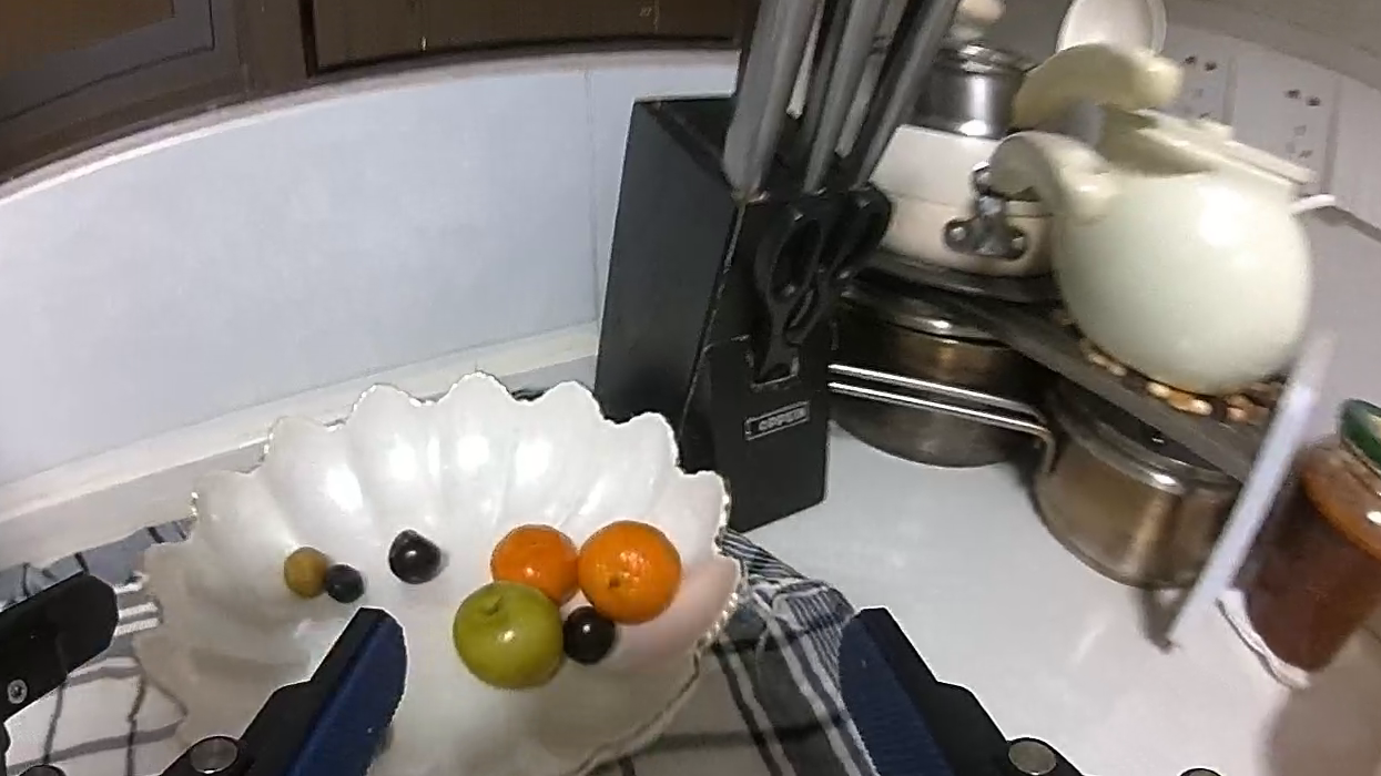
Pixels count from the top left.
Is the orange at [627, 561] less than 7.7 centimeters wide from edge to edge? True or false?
True
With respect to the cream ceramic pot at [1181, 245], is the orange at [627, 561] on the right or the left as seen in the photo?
Left
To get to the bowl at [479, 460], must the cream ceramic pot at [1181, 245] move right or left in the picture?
Left
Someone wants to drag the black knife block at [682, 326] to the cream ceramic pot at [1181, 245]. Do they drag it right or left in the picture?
Right
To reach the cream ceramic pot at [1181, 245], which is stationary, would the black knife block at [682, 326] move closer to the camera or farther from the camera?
Closer
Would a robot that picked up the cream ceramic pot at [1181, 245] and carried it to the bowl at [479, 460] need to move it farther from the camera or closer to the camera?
Farther
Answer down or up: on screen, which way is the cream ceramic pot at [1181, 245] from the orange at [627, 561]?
Up
